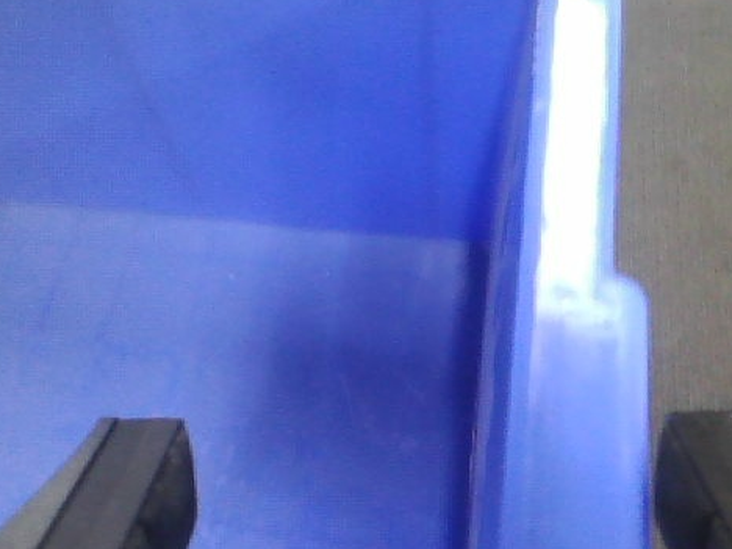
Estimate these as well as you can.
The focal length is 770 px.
The camera sees pixel (704,240) at a depth of 14 inches.
The camera sees pixel (69,197) at a depth of 14 inches.
The camera sees pixel (690,119) at a depth of 15 inches.
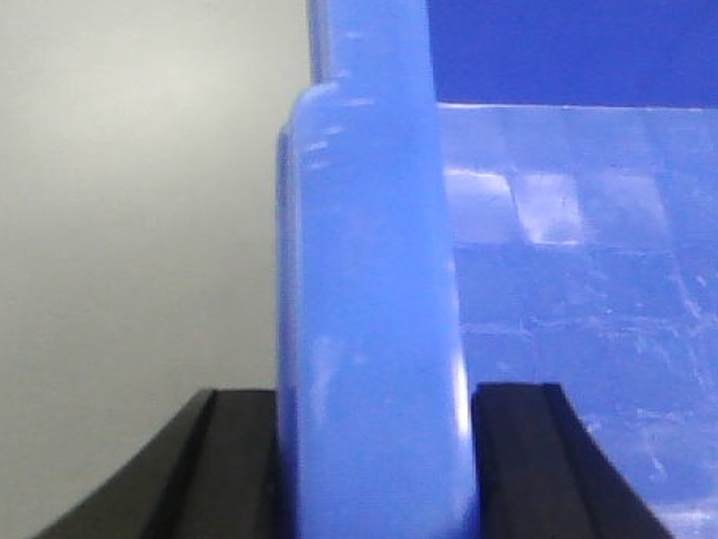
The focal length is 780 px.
The camera sees pixel (618,82) at a depth of 12 inches.
The camera sees pixel (591,451) at a depth of 4 inches.
The camera sees pixel (414,350) at a depth of 3 inches.
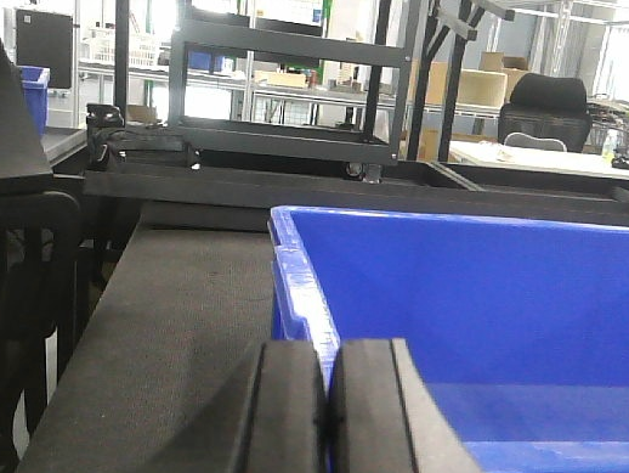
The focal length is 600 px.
The camera sees pixel (307,247) at a depth of 21 inches.
The camera sees pixel (368,153) at a depth of 69 inches.
The camera sees pixel (147,355) at a depth of 24 inches.
